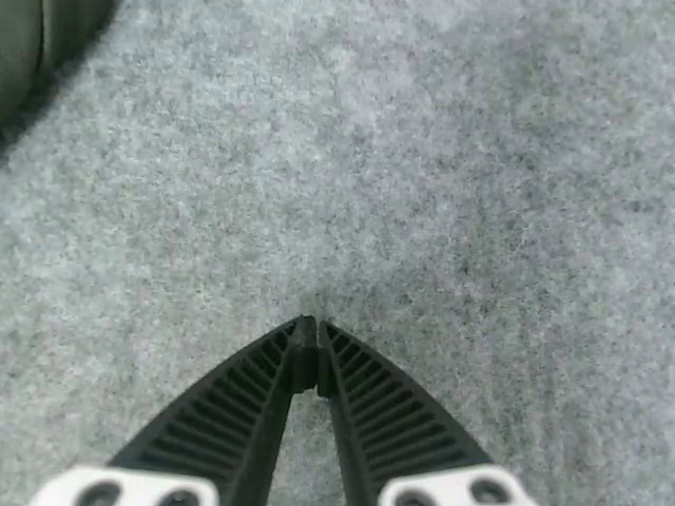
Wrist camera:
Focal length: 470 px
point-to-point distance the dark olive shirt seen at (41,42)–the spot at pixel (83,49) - 0.015 meters
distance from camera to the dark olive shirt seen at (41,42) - 0.129 meters
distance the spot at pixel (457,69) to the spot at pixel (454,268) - 0.062 meters
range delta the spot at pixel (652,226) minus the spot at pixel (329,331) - 0.022 meters
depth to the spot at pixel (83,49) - 0.143 meters
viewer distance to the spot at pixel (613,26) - 0.151 meters
